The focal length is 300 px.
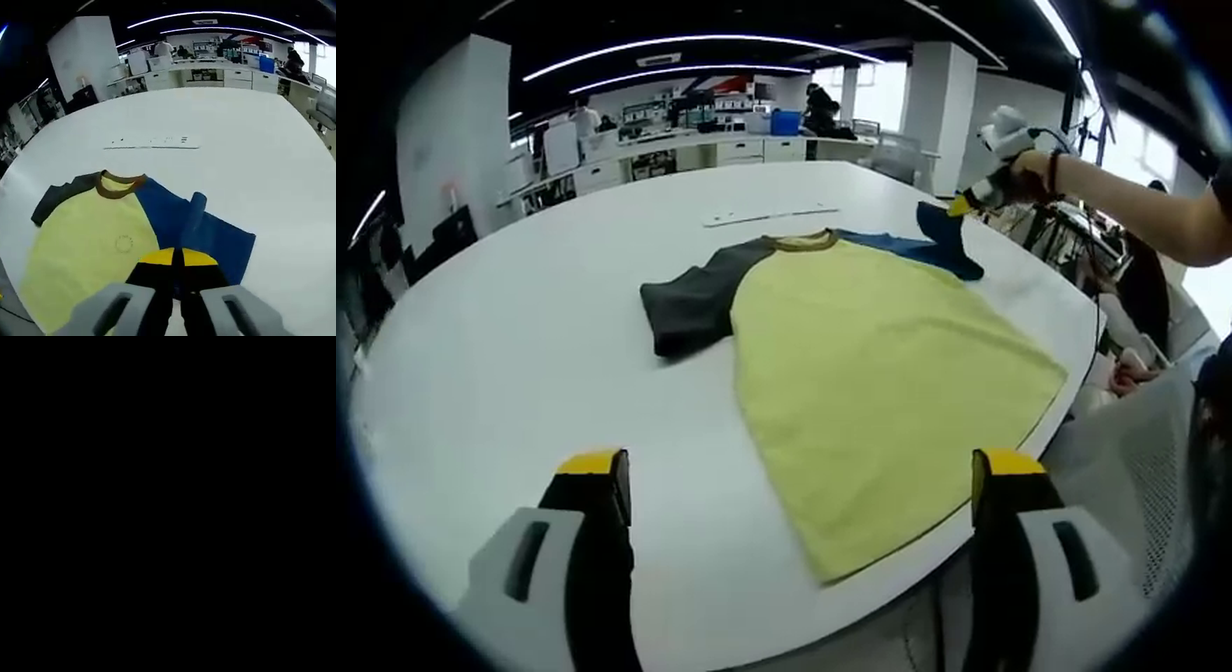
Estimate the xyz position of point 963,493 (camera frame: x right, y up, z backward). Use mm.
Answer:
(128, -125, -176)

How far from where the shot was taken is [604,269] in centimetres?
38.4

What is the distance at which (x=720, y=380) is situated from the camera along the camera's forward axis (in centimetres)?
25.0

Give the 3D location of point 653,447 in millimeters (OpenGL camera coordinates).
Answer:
(-110, -89, -195)

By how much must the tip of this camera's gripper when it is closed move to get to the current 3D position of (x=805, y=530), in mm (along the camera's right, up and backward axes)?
(8, -77, -34)

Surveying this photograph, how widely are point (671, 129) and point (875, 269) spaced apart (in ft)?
17.668

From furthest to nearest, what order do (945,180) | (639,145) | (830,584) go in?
(945,180) → (639,145) → (830,584)

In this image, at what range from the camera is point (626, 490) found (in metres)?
0.083

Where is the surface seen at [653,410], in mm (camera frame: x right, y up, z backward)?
(-120, -66, -219)

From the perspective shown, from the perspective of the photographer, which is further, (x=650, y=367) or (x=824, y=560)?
(x=650, y=367)

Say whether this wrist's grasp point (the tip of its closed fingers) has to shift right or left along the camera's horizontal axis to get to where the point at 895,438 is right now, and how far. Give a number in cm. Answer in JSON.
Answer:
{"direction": "right", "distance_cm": 7.9}

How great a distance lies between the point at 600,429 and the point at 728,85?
6.442 meters

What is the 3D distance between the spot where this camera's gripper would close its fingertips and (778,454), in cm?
8.6

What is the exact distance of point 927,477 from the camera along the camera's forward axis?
187mm

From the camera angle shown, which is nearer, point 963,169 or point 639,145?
point 639,145

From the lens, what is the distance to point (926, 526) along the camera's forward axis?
159 mm

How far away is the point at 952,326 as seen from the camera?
0.318 meters

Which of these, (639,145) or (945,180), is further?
(945,180)

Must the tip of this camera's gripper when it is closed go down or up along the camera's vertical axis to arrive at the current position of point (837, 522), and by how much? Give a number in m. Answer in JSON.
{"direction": "down", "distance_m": 0.074}

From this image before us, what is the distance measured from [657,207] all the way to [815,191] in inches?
15.63

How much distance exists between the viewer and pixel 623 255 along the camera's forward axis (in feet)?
1.372

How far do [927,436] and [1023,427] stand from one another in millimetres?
117

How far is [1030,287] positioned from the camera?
436 millimetres

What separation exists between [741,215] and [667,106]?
6.280 meters

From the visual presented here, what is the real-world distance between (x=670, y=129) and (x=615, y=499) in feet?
18.725

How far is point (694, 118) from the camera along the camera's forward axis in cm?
404.5

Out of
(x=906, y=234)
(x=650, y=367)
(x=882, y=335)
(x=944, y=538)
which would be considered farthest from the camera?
(x=906, y=234)
